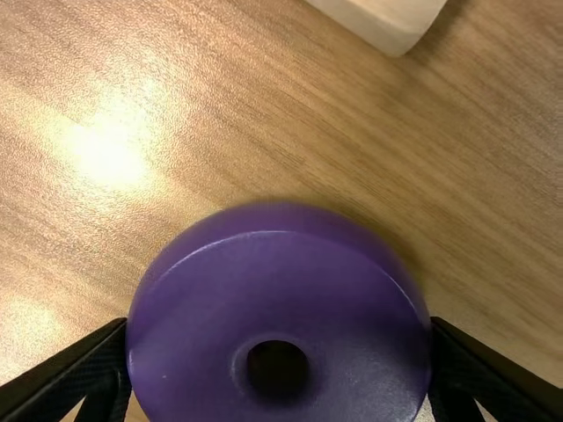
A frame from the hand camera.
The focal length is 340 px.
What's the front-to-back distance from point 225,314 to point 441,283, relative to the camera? Approx. 2.1 cm.
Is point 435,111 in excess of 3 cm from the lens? Yes.
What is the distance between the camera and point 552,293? Approx. 9.5 cm.
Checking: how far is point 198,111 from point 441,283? Approx. 8.1 cm.
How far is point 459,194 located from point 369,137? Approx. 2.8 cm.
